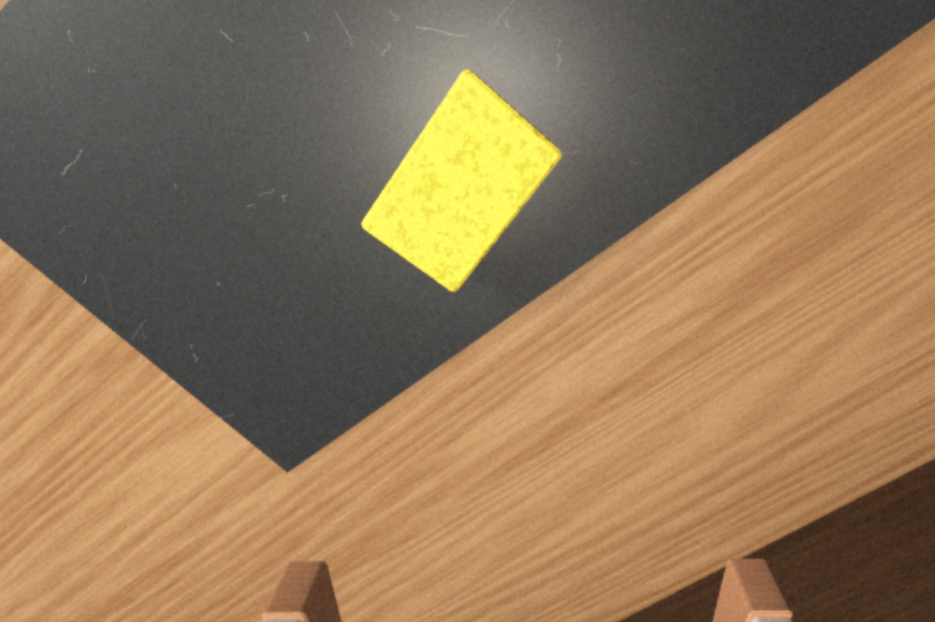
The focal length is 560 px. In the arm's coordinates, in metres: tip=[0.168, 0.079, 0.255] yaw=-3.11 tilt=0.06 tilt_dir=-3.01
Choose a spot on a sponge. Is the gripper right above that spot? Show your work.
Sponge: at (461, 182)
Where the gripper would land: (502, 274)
Error right in the picture ~ -0.020 m
Error up in the picture ~ 0.061 m
Picture right, in the arm's axes = (cos(yaw), sin(yaw)) = (cos(-3.11), sin(-3.11)) = (-1.000, -0.032)
Picture up, in the arm's axes = (-sin(yaw), cos(yaw)) = (0.032, -1.000)
Move = error right * picture right + error up * picture up = -0.020 * (-1.000, -0.032) + 0.061 * (0.032, -1.000) = (0.022, -0.060) m
Goal = tip + move = (0.168, 0.079) + (0.022, -0.060) = (0.190, 0.019) m
Distance to move = sqrt(0.022**2 + (-0.060)**2) = 0.064 m
Lined up (within 0.02 m)? 0.064 >= 0.02, so no
